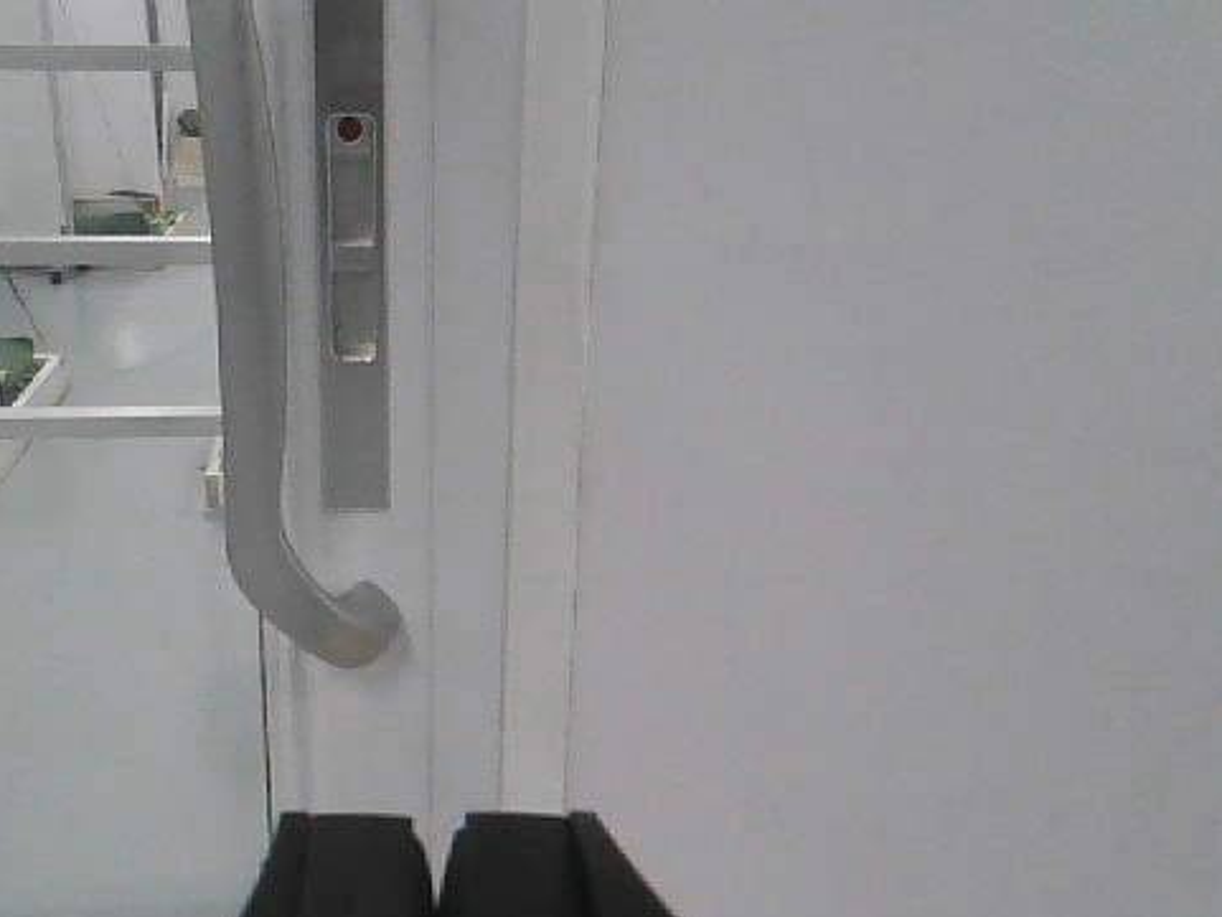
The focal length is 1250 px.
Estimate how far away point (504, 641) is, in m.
0.512
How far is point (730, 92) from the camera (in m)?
0.446
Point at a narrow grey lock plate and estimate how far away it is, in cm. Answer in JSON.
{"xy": [351, 133], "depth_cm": 43.0}
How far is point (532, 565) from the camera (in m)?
0.500
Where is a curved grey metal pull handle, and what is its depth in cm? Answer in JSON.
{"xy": [346, 628], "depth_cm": 47.4}
